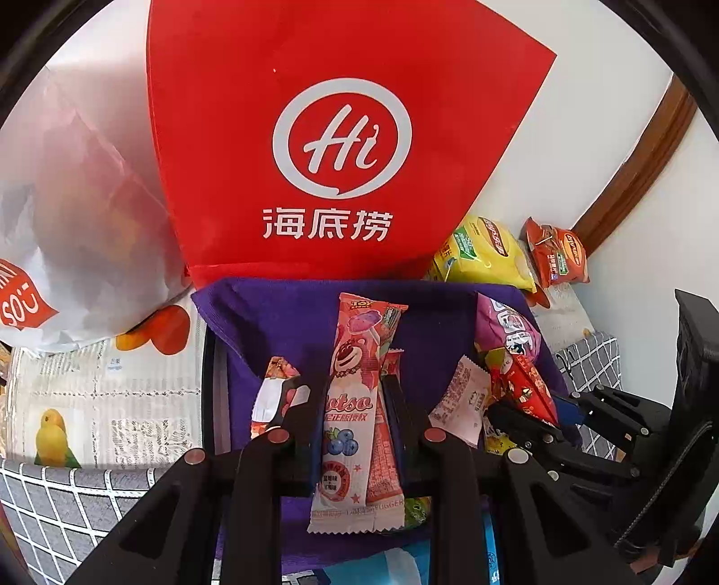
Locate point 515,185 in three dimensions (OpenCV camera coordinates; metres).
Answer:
(0.243, -0.191, 0.333)

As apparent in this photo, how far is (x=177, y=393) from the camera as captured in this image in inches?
7.23

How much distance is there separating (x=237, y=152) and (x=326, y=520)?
0.589 ft

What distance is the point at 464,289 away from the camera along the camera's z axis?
0.273 meters

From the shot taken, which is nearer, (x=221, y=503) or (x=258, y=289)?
(x=221, y=503)

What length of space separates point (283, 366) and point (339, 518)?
105 millimetres

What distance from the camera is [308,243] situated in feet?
0.672

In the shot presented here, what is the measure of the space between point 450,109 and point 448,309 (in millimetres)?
197

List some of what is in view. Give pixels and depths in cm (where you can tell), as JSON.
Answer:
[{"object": "long pink Lotso packet", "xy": [355, 360], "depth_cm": 11.4}, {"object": "tall red Haidilao bag", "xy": [342, 148], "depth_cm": 14.4}, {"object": "white plastic bag", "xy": [81, 215]}, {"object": "purple fabric bin", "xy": [270, 314], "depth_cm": 22.7}]

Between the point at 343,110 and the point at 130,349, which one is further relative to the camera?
the point at 130,349

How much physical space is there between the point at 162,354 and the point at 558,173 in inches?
22.74

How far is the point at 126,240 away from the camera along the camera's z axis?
0.480ft

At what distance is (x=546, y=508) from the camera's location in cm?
4.6

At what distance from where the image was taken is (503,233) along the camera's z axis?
0.342 metres

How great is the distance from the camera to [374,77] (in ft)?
0.349

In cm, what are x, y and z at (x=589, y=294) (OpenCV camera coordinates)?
(54.5, -4.3, 46.7)

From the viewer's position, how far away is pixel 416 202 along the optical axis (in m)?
0.190
